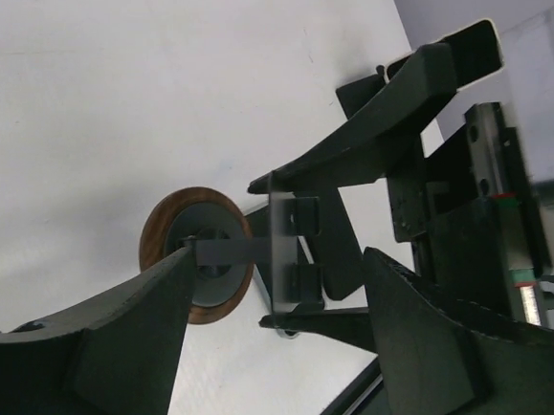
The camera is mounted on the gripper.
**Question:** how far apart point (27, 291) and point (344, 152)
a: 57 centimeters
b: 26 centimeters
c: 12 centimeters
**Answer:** b

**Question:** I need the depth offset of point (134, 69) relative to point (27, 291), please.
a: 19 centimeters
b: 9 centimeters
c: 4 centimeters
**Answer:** b

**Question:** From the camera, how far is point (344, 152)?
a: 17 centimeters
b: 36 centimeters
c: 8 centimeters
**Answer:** a

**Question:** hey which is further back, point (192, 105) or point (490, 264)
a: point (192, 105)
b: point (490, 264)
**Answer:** a

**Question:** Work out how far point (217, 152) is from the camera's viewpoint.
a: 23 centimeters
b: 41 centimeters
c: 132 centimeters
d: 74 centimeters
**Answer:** b

